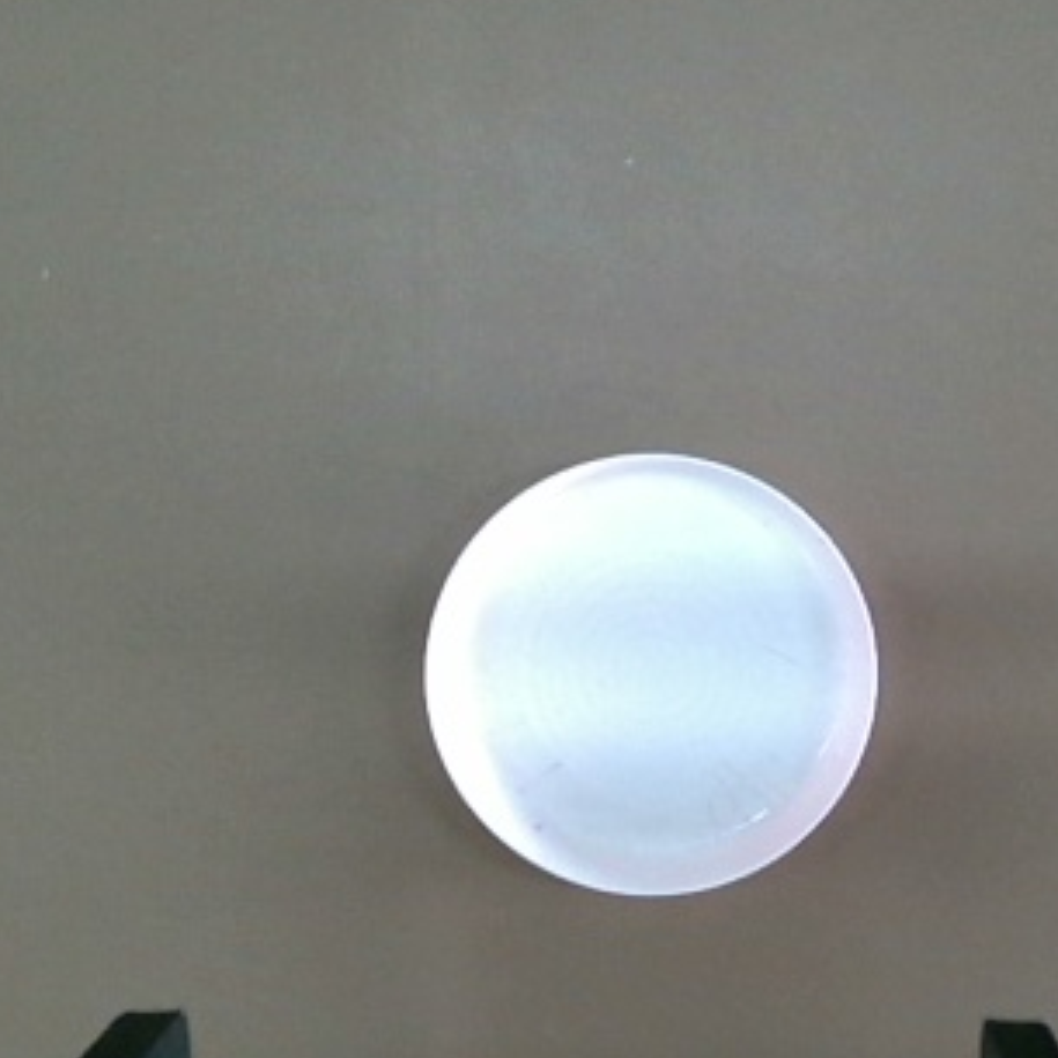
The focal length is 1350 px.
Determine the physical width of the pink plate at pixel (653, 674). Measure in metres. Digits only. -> 0.186
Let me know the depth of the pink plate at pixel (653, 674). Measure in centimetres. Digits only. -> 55.8
